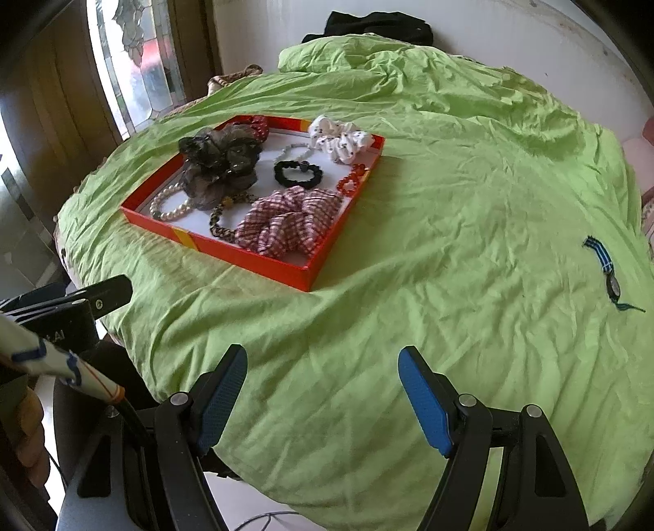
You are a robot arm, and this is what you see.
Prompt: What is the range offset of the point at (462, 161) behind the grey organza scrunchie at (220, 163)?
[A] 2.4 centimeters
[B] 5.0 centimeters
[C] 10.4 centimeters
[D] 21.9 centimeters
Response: [C] 10.4 centimeters

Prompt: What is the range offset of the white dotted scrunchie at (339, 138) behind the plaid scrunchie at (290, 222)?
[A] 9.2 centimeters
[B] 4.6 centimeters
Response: [A] 9.2 centimeters

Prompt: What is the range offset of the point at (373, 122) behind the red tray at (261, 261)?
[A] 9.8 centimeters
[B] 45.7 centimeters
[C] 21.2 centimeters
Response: [C] 21.2 centimeters

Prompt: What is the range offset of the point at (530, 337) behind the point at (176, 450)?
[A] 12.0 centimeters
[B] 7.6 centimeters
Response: [A] 12.0 centimeters

